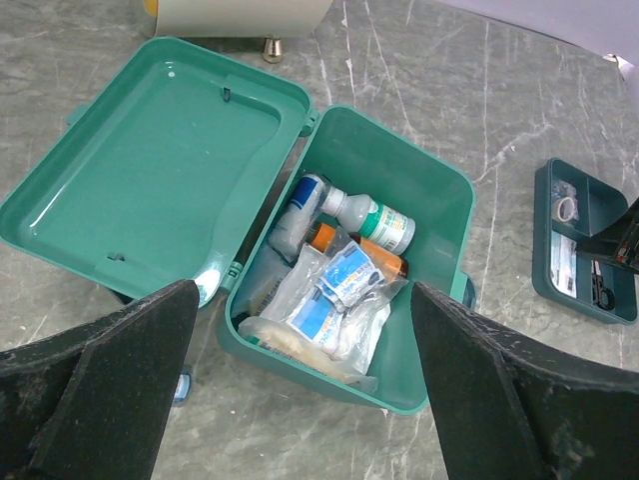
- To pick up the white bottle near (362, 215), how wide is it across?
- 3.7 centimetres.
